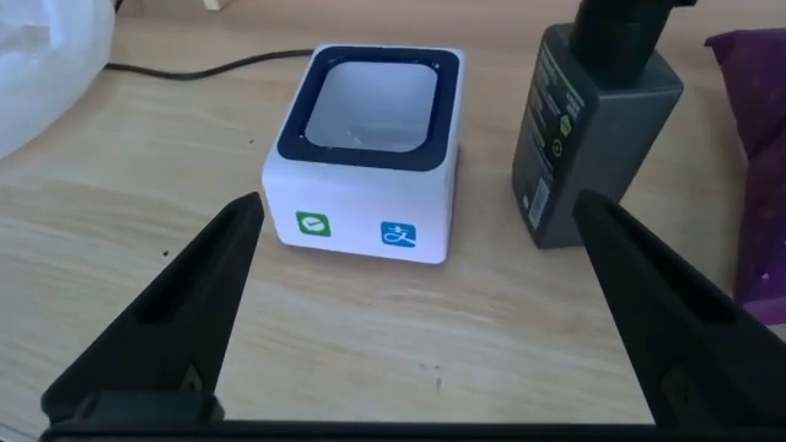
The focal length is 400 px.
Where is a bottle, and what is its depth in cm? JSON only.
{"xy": [607, 85], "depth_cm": 14.7}
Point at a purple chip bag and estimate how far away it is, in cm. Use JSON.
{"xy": [749, 49], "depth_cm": 25.1}
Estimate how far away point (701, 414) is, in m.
0.070
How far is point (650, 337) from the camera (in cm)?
8.4
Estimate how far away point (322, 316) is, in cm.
20.7
